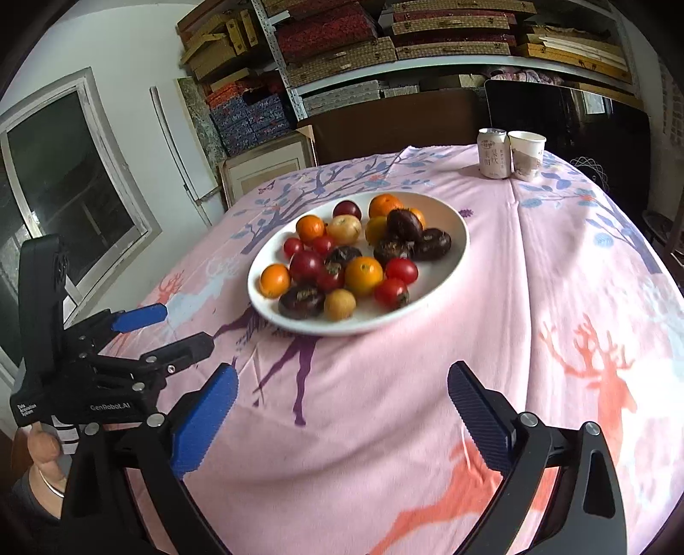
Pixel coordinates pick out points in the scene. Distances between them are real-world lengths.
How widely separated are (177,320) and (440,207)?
40.7 cm

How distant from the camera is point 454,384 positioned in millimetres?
104

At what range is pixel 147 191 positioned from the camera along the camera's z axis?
1.037 m

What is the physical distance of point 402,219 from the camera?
0.272m

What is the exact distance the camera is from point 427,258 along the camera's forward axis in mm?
266

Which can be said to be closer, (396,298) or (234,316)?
(396,298)

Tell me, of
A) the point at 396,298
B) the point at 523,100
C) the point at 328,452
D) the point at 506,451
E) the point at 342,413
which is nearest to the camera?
the point at 506,451

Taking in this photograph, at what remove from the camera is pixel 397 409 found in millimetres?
175

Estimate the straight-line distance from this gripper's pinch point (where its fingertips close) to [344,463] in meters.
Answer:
0.085

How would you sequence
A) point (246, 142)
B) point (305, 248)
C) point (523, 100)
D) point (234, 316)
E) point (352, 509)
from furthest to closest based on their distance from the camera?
point (246, 142) → point (523, 100) → point (305, 248) → point (234, 316) → point (352, 509)

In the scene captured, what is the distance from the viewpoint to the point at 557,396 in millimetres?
133

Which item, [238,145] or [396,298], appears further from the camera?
[238,145]

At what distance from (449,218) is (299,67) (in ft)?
4.122

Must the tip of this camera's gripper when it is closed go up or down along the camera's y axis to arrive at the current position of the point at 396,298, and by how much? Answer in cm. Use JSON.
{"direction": "up", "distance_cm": 3.0}

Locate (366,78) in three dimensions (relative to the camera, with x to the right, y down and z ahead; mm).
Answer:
(110, -1060, 990)

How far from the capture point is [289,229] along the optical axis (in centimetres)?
37.2

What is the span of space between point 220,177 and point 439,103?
136.4 cm

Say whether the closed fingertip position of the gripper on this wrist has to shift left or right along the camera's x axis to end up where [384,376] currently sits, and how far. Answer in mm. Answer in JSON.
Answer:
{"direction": "right", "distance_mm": 31}

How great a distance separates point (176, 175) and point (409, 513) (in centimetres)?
167.4

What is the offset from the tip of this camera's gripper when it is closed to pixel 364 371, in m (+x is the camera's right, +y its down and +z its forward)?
(0.016, 0.030, 0.081)

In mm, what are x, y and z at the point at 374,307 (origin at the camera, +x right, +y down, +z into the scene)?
(29, 16, 247)

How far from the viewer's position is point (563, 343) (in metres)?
0.159

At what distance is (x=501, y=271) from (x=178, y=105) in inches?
69.57

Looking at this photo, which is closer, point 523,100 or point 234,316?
point 234,316

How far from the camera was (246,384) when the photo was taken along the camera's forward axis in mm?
231

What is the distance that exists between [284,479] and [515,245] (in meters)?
0.329

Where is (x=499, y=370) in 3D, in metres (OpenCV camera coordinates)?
(0.118, 0.060, 0.168)
